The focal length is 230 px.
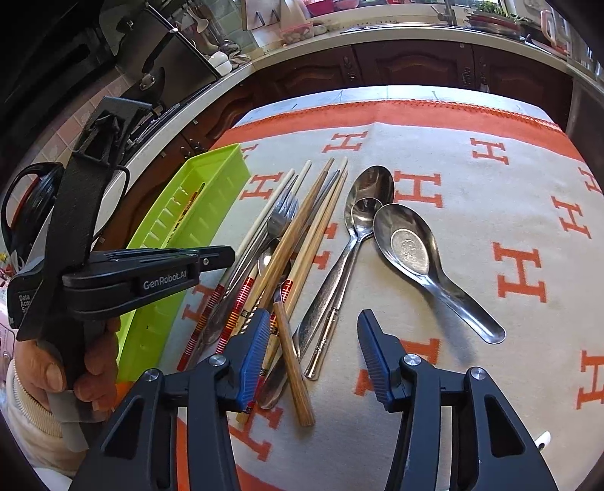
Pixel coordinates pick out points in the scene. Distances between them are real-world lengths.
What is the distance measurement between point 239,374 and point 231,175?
0.781ft

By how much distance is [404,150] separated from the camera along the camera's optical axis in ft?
0.71

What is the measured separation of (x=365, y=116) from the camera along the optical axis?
0.28m

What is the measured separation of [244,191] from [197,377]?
0.24m

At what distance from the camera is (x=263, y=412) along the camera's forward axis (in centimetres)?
13.1

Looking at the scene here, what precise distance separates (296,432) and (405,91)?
47.9 cm

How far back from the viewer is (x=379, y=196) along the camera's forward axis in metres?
0.17

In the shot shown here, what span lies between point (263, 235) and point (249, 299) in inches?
2.38

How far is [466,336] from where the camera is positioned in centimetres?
11.5

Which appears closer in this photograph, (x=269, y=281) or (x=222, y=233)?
(x=269, y=281)

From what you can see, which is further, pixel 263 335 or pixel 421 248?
pixel 421 248

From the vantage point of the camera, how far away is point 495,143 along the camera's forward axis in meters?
0.18

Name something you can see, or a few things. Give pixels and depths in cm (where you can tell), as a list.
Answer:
- large flat spoon [419,253]: 15.3 cm
- cluttered counter [339,22]
- wooden chopsticks [309,248]: 18.4 cm

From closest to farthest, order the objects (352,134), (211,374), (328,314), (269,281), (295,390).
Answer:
(211,374) → (295,390) → (328,314) → (269,281) → (352,134)

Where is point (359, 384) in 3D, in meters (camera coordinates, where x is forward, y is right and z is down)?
(0.124, 0.028, 0.076)

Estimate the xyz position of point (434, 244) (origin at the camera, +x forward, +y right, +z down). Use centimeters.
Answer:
(14.7, 8.5, -1.0)

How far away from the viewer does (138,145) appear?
415 mm

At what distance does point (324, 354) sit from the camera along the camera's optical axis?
0.14 metres
